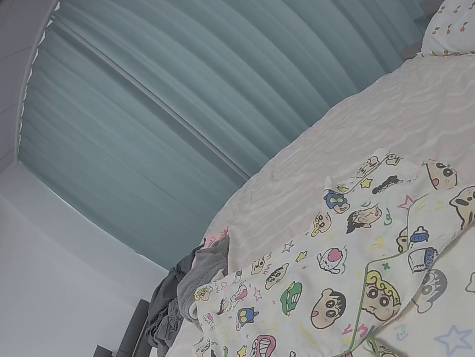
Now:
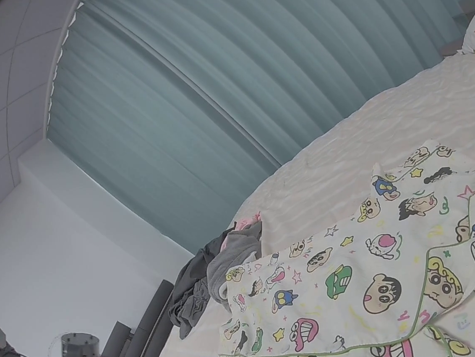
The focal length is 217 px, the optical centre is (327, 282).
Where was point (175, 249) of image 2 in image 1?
[152, 267]
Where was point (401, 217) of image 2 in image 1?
[348, 230]
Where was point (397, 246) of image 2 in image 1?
[343, 260]
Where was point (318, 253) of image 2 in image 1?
[276, 269]
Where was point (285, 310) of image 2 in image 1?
[247, 327]
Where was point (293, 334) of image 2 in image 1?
[253, 351]
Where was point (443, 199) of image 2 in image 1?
[386, 210]
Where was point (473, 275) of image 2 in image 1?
[410, 286]
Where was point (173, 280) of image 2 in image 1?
[149, 300]
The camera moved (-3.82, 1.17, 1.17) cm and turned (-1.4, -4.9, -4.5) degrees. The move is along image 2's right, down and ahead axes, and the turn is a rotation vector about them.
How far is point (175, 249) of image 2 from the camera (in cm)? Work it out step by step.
In image 1: (152, 267)
Lens distortion: too large to triangulate
Depth ≈ 224.6 cm
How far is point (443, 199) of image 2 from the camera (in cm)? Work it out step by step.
In image 1: (386, 210)
Lens distortion: too large to triangulate
Depth ≈ 22.9 cm
